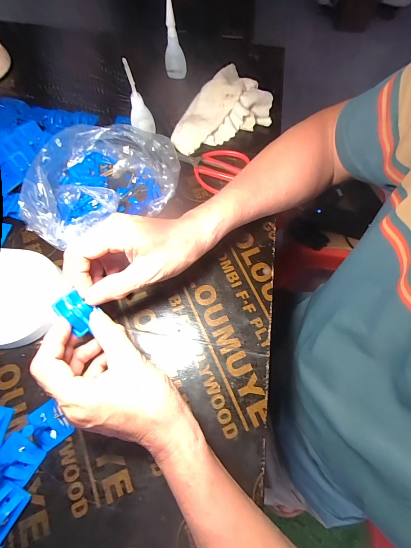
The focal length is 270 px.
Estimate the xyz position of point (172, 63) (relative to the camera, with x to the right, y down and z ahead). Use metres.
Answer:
(-0.056, -0.367, 0.498)

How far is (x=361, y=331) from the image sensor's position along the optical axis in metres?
0.294

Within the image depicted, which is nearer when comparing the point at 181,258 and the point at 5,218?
the point at 181,258

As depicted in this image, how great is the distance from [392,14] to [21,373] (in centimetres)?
274.3

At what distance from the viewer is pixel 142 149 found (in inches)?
16.39

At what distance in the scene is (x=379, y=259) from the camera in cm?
27.8

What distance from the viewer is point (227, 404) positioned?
11.55 inches

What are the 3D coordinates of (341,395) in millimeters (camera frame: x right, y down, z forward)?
(164, 146, 307)

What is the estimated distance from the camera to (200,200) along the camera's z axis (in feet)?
1.343

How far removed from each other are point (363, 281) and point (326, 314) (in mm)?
73

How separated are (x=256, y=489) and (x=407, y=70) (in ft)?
1.390

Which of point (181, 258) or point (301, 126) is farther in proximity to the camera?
point (301, 126)

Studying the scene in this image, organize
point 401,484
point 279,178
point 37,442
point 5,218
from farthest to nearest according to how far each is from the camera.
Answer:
point 5,218 > point 279,178 > point 37,442 > point 401,484

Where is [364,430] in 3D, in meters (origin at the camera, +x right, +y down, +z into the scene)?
(0.169, 0.166, 0.267)

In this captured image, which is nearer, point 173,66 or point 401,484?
point 401,484

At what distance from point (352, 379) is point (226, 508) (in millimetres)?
190

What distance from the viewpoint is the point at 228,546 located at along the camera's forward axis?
0.632 feet

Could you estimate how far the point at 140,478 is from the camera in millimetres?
266

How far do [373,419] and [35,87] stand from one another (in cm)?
71.6

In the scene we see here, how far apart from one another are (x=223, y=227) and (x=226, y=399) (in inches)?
7.75

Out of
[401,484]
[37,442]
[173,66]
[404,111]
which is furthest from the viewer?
[173,66]

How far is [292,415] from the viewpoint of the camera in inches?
17.30

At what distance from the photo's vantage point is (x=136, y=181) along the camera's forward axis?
0.428m
